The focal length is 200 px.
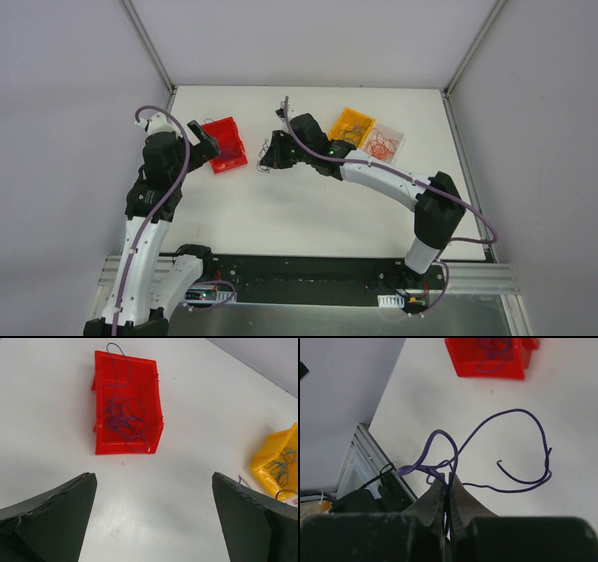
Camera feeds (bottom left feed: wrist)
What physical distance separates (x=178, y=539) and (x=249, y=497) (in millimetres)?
369

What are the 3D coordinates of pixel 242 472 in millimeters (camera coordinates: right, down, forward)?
(246, 58, 522)

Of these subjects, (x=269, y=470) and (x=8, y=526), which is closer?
(x=8, y=526)

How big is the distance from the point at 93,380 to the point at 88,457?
0.165 m

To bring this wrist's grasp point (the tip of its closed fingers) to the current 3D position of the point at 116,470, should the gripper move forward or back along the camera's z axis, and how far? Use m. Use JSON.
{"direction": "forward", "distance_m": 0.257}

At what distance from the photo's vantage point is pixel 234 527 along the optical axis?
10.5 centimetres

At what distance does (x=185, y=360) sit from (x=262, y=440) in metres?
0.314

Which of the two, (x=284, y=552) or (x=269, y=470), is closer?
(x=284, y=552)

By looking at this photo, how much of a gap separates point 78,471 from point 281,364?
661 millimetres

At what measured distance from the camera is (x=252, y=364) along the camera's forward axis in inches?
24.94

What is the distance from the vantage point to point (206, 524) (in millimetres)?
451

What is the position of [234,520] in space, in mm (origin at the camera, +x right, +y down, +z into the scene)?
(46, 38, 106)

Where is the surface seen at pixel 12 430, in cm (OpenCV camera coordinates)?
(-23.8, -3.4, 35.8)

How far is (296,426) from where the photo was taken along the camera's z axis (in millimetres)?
518

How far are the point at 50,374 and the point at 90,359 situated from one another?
0.090 meters

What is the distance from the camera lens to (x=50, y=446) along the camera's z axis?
1.225ft

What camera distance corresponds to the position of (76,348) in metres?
0.432

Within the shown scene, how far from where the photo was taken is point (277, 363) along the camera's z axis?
0.610 meters

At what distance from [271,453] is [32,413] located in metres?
0.535

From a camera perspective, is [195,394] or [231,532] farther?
[195,394]

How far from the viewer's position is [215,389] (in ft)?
1.804

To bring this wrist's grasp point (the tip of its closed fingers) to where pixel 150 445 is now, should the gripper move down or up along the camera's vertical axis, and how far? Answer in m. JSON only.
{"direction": "up", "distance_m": 0.029}

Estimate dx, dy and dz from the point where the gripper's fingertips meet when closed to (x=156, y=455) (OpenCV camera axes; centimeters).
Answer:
(1.3, -0.8, 29.4)

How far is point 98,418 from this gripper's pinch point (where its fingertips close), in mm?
216

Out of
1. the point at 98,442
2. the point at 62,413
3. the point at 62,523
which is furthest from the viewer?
the point at 62,413

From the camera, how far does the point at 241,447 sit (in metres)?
0.539

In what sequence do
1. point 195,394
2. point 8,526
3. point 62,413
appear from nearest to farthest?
point 8,526
point 62,413
point 195,394
